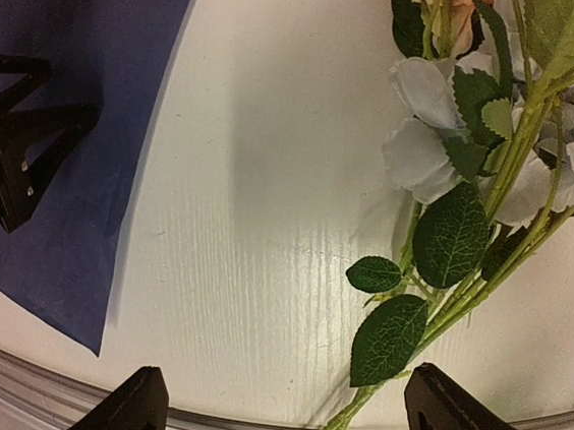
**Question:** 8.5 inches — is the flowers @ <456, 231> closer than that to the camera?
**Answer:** Yes

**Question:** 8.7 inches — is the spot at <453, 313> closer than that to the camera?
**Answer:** Yes

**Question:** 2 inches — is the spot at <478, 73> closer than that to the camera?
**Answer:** No

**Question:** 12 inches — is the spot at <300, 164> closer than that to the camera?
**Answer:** Yes

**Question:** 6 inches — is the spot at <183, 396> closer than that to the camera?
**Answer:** No

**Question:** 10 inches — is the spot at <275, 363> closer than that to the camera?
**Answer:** Yes

